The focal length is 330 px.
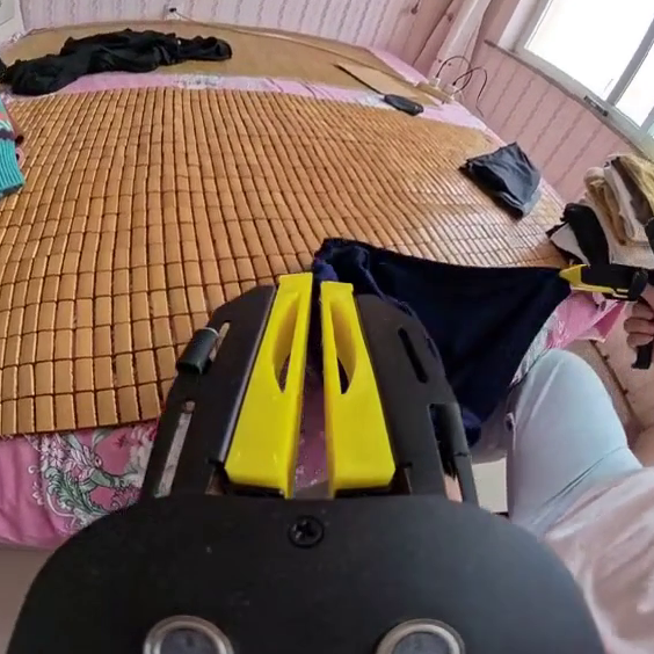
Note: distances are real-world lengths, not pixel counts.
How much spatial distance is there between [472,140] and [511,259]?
674 millimetres

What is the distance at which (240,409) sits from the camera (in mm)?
77

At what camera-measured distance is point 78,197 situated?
0.394 m

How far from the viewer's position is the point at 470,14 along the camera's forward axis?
4.143ft

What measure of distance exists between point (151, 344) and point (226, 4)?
6.044 feet

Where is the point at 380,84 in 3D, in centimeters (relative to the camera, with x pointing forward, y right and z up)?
(109.3, 23.5, 99.1)

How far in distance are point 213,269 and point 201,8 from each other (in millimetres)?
1716

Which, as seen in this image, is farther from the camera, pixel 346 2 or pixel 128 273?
pixel 346 2

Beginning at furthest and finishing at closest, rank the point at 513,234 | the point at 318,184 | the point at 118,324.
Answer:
1. the point at 513,234
2. the point at 318,184
3. the point at 118,324

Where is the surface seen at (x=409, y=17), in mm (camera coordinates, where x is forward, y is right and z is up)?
(1415, 557, 1915)

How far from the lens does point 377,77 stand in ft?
3.757

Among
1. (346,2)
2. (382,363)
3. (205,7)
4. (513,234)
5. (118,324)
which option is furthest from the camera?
(346,2)

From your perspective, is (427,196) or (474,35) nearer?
(427,196)

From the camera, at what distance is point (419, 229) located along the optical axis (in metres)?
0.605

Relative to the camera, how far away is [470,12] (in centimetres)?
124.6

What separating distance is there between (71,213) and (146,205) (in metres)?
0.122

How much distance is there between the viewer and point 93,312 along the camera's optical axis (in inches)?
13.01

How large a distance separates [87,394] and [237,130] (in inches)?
23.77

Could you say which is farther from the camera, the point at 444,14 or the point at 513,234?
the point at 444,14

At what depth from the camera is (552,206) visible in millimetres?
946

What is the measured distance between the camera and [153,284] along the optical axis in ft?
1.216

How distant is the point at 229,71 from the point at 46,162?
688 mm

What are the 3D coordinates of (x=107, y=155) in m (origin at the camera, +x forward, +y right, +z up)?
(0.454, -0.403, 0.297)
